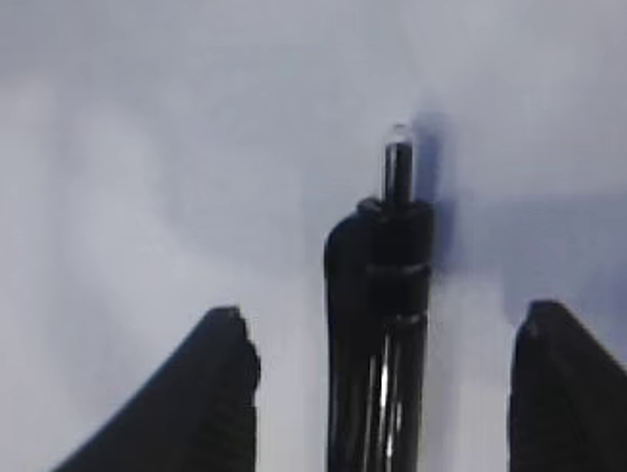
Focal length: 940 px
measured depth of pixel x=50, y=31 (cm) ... 15.1
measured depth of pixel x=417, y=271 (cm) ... 13.4
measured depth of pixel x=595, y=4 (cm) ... 12.4
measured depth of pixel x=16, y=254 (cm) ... 16.5
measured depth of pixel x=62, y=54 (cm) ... 15.1
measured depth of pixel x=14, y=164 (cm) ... 16.0
